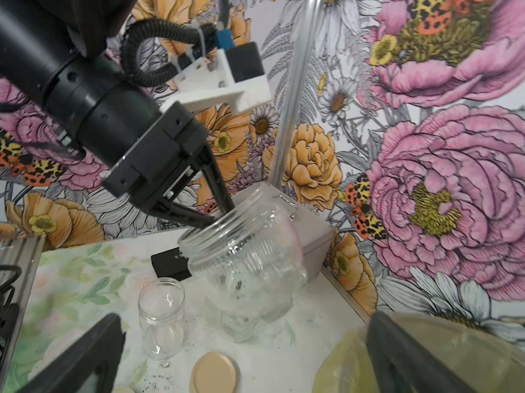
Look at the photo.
Query: Estimate the camera's range to the tan lid at x=213, y=378. [inches]
Result: 17.3
Query: Shift the hand to face the tan lid at x=213, y=378: how much over and up or down? [inches] Use signs: + is right and down.
Result: [-2.3, 15.7]
